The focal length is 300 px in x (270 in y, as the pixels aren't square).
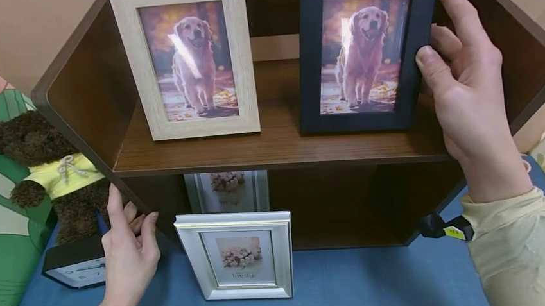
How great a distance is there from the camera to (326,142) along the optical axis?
33.1 centimetres

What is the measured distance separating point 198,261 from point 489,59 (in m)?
0.42

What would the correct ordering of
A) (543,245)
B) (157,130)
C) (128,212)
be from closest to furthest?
1. (543,245)
2. (157,130)
3. (128,212)

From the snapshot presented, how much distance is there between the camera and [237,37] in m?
0.30

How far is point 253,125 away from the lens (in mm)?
327

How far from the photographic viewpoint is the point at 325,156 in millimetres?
316

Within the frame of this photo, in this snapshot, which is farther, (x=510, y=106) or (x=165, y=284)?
(x=165, y=284)

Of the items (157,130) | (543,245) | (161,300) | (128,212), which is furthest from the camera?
(161,300)

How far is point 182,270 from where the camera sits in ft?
1.72

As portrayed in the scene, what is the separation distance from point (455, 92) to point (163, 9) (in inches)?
10.58

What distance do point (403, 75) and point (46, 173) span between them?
61.7 cm

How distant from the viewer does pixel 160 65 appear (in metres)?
0.31

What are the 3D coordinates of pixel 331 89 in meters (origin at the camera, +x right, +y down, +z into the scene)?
(0.060, -0.071, 0.317)

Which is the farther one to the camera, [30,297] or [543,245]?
[30,297]

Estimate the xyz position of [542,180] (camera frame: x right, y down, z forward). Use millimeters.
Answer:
(552, 62, 617)

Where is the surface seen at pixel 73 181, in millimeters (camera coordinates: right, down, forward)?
(-384, 62, 587)

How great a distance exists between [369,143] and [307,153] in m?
0.07

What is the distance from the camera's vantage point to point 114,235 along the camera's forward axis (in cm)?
35.2

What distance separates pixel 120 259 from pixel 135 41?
0.27 m

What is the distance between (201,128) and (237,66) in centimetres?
7.9

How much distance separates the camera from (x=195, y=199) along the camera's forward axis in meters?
0.55

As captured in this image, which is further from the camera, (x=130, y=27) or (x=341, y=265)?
(x=341, y=265)

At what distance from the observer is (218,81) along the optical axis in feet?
1.05
